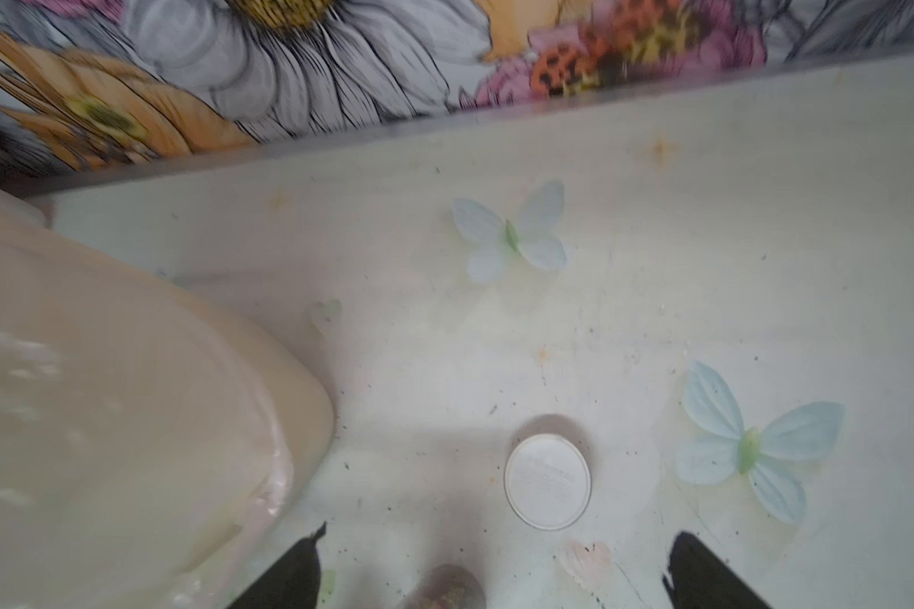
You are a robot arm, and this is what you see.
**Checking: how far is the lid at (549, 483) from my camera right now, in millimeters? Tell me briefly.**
The depth is 289 mm.

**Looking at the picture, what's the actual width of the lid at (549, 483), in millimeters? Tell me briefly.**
About 65 mm across.

